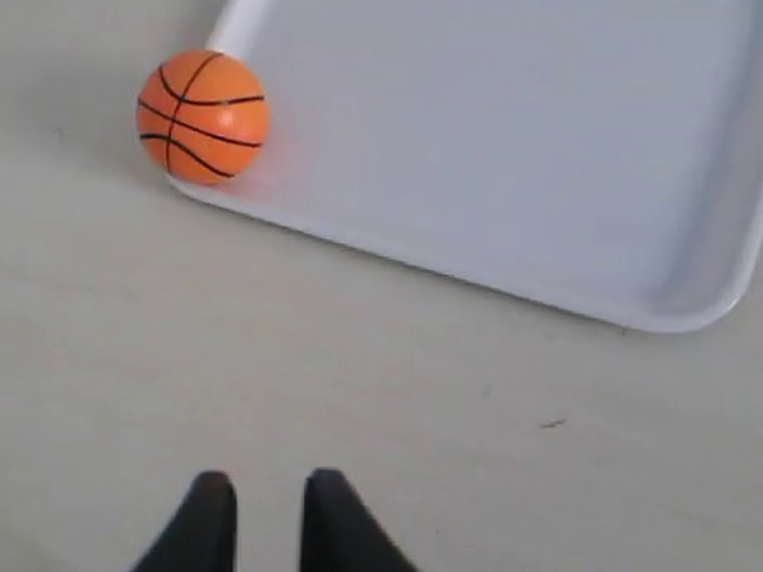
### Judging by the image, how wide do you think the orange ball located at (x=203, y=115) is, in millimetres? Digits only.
57

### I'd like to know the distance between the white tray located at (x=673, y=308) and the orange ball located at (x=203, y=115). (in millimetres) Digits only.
202

